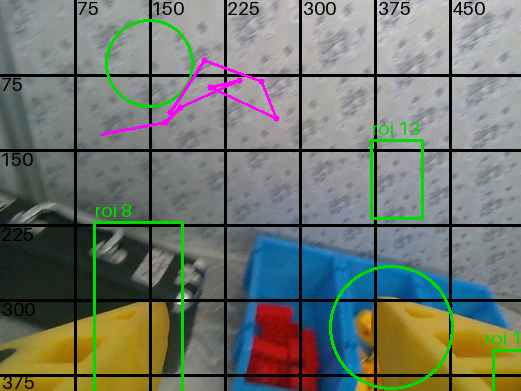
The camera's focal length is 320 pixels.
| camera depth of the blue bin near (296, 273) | 604 mm |
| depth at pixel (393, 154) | 535 mm |
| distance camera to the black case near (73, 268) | 331 mm |
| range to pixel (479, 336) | 68 mm |
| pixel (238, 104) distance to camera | 478 mm |
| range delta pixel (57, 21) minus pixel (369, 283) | -202 mm |
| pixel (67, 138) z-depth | 512 mm |
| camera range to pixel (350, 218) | 630 mm |
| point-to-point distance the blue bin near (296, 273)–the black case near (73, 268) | 384 mm |
